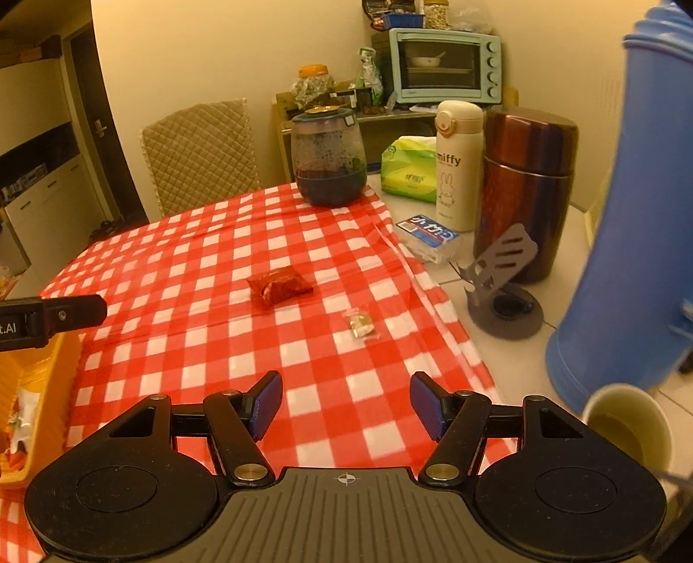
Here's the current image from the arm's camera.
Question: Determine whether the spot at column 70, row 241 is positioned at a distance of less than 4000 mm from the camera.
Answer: Yes

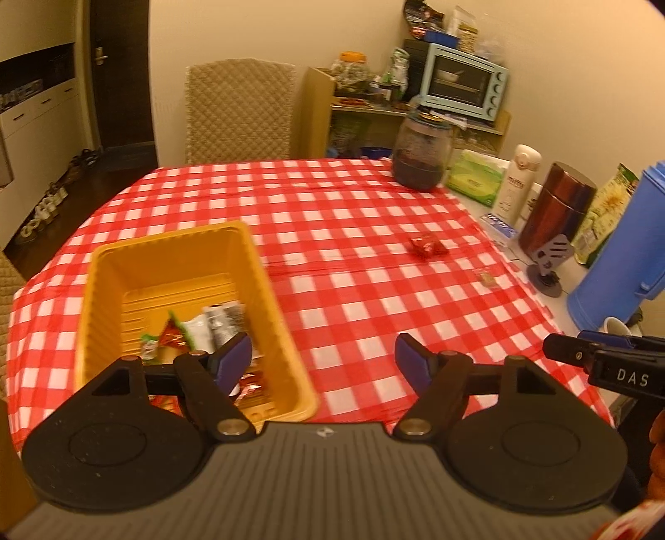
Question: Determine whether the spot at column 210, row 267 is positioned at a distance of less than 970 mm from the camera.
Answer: Yes

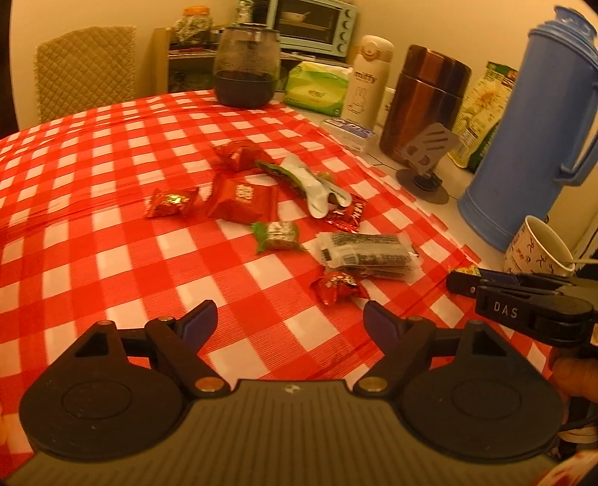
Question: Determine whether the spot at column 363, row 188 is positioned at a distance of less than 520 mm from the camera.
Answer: Yes

